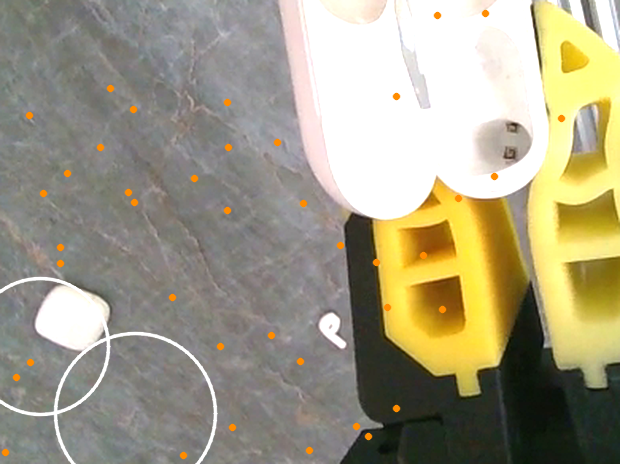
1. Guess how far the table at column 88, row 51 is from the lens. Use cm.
39 cm.
